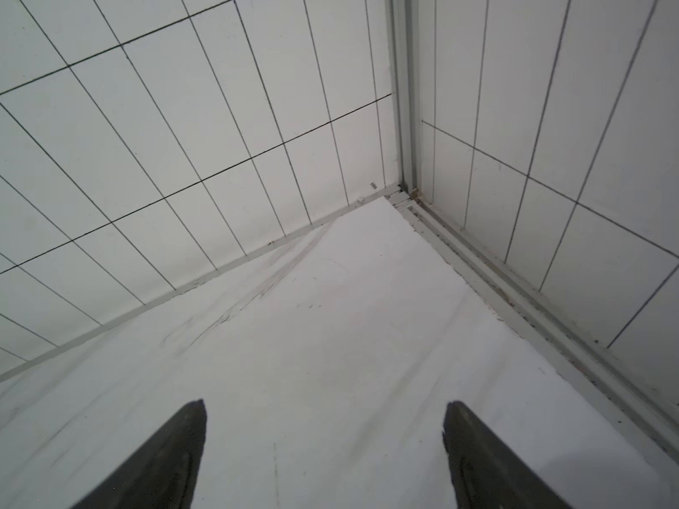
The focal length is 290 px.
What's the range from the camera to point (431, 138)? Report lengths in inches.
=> That's 16.3 inches.
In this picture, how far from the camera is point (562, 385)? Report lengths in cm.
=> 26.2 centimeters.
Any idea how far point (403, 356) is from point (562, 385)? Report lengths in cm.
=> Estimated: 13.6 centimeters.
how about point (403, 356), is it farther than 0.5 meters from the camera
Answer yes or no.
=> no
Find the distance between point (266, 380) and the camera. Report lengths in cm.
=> The camera is 31.9 centimeters from point (266, 380).
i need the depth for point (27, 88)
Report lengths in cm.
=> Estimated at 27.1 centimeters.
